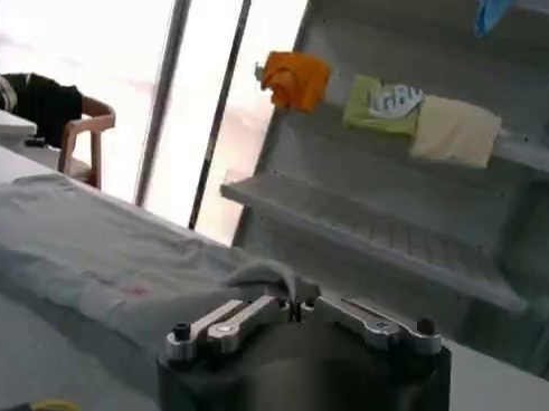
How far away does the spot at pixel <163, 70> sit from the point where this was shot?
1.84 m.
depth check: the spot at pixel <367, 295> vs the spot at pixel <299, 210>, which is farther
The spot at pixel <367, 295>.
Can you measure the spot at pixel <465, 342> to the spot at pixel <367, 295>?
0.37 m.
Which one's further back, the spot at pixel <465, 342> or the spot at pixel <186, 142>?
The spot at pixel <186, 142>.
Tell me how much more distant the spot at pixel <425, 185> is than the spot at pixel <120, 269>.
0.89 m.
